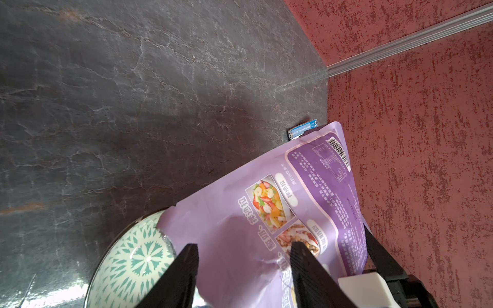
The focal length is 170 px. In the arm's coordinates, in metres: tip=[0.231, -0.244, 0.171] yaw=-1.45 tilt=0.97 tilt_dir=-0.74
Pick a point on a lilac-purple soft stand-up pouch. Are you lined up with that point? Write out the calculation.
Lilac-purple soft stand-up pouch: at (286, 199)
Where the gripper would land, going straight down: (197, 231)
Gap right in the picture ≈ 0.065 m
Gap up in the picture ≈ 0.017 m
Picture right, in the arm's axes = (cos(yaw), sin(yaw)) = (cos(-1.45), sin(-1.45)) = (0.121, -0.993)
Picture up, in the arm's axes = (-sin(yaw), cos(yaw)) = (0.993, 0.121)
Move = gap right × picture right + gap up × picture up = 0.065 × (0.121, -0.993) + 0.017 × (0.993, 0.121) = (0.025, -0.062) m
Goal = tip + move = (0.231, -0.244) + (0.025, -0.062) = (0.256, -0.306) m
Distance to move = √(0.025² + (-0.062)²) = 0.067 m
Lined up (within 0.02 m)? 0.067 ≥ 0.02, so no
